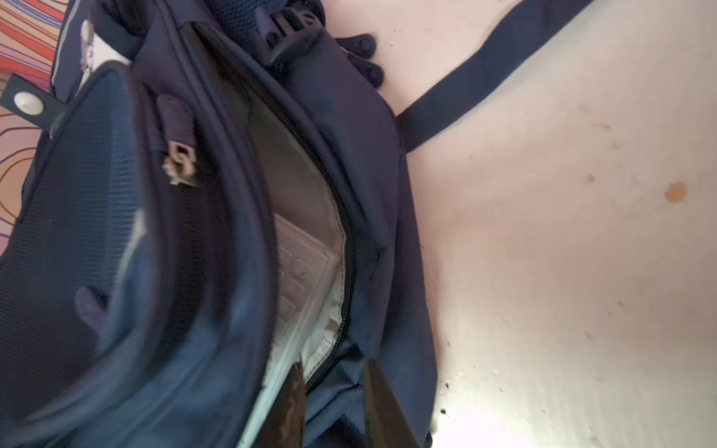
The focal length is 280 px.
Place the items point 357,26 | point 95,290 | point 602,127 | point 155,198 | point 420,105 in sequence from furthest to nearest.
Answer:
point 357,26 → point 420,105 → point 602,127 → point 95,290 → point 155,198

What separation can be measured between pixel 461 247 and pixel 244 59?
147mm

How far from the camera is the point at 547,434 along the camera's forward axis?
13.7 centimetres

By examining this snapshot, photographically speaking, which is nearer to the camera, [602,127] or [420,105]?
[602,127]

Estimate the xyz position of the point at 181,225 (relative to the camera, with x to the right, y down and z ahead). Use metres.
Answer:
(-0.060, 0.000, 0.090)

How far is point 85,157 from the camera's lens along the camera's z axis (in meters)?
0.12

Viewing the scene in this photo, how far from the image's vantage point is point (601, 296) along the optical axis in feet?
0.43

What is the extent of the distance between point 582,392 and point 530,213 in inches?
3.00

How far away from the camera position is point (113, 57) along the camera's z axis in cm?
13.7

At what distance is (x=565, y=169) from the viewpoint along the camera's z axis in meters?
0.14

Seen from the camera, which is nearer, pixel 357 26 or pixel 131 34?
pixel 131 34

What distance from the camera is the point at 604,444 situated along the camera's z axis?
12.8cm

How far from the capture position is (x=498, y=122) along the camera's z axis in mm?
157

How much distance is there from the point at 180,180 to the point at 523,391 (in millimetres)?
173

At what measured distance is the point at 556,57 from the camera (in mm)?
148

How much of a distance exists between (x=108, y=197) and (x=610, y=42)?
233mm

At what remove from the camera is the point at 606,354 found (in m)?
0.13

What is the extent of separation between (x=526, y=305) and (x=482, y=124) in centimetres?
9.1

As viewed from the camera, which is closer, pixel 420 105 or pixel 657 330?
pixel 657 330

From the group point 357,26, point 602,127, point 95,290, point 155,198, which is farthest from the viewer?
point 357,26

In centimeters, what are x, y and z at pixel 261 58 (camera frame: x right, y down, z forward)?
(-5.2, -8.3, 14.5)

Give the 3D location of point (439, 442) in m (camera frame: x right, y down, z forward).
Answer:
(0.042, 0.108, 0.156)

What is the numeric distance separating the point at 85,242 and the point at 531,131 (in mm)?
220
